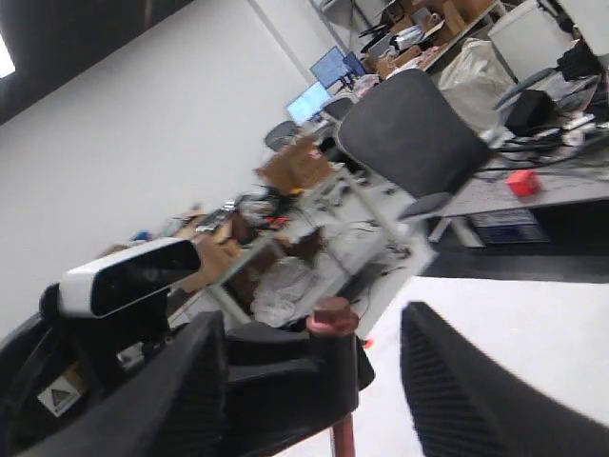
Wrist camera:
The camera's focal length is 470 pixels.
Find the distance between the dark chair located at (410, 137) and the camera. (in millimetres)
1475
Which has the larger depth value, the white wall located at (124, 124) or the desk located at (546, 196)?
white wall
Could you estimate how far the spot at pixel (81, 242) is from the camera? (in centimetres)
297.5
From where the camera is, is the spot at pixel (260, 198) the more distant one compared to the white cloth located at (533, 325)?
Yes.
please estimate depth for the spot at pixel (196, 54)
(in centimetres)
316.1
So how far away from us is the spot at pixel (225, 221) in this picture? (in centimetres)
223.8
